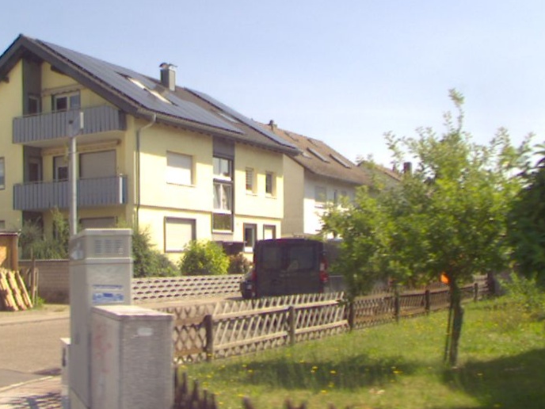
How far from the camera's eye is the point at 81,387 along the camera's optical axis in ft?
18.2

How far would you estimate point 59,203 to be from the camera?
31.7m

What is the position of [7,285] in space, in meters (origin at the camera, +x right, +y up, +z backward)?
(-7.90, -2.30, -22.26)

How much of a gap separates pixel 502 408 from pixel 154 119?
25.2 metres

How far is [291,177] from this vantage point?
5058 cm

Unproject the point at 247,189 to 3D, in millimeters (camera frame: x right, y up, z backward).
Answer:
(-1399, 721, -40155)

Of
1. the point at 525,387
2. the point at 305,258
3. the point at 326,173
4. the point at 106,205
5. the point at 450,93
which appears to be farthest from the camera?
the point at 326,173

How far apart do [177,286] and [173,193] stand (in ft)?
19.7

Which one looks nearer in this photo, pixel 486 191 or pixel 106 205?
pixel 486 191

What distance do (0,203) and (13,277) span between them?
12.4 m

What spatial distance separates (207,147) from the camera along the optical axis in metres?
35.8

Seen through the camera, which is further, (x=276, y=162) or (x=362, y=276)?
(x=276, y=162)

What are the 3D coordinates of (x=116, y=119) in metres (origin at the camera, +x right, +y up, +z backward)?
(-6.22, 3.26, -30.53)

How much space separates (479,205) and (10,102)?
2944cm

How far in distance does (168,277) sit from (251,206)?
11.6 metres

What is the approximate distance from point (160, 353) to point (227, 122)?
117ft

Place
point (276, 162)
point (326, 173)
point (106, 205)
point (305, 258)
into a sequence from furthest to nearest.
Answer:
point (326, 173), point (276, 162), point (106, 205), point (305, 258)

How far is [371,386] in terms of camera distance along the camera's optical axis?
8.04 metres

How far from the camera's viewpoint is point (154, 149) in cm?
3191

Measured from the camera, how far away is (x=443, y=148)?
9359 millimetres

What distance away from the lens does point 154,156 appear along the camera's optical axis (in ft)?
105

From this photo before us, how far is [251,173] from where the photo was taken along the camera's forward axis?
131ft

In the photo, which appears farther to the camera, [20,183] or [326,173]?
[326,173]
